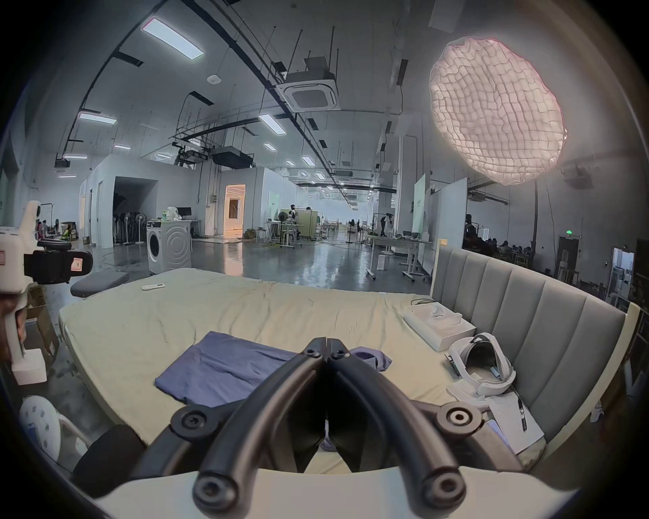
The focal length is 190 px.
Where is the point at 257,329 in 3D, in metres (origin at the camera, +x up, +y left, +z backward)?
(-0.265, 0.253, -0.668)

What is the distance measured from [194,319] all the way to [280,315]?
376mm

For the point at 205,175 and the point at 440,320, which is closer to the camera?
the point at 440,320

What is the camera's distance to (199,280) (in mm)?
1115

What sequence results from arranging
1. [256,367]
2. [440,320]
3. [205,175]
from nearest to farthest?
[256,367], [440,320], [205,175]

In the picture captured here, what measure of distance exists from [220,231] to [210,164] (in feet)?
9.116

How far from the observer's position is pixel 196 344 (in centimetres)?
51.0

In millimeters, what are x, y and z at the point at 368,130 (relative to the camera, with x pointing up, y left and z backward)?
(5105, -1736, -6410)

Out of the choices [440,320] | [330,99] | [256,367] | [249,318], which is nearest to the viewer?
[256,367]

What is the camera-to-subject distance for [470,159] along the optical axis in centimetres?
85.5

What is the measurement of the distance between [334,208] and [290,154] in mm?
2891

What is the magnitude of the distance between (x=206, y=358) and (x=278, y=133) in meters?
5.647

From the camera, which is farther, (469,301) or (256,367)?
(469,301)

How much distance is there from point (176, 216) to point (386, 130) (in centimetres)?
699.0

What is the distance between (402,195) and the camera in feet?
18.020

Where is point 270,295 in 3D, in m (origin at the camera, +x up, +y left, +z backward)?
(-0.197, 0.294, -1.018)

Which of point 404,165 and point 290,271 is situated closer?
point 290,271

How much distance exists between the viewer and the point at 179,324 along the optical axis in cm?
59.3

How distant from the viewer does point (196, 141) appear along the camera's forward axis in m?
5.234

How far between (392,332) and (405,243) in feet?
9.185

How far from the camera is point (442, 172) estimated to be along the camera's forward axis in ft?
17.695

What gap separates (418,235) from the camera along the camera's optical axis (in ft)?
11.677

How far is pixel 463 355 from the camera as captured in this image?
44.4cm
